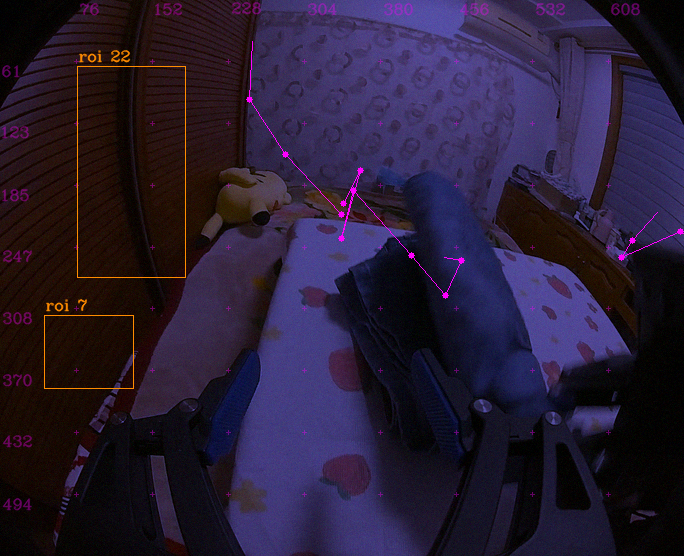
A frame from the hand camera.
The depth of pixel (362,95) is 1.620 metres.
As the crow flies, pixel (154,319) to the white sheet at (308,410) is 0.676 metres.
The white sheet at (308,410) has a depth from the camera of 0.184 metres.
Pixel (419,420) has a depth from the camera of 0.159 metres.
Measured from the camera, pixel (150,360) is 0.432 metres away.
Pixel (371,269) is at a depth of 0.242 metres.
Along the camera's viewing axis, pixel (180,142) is 0.581 metres out.
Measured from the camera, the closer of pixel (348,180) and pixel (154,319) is pixel (154,319).
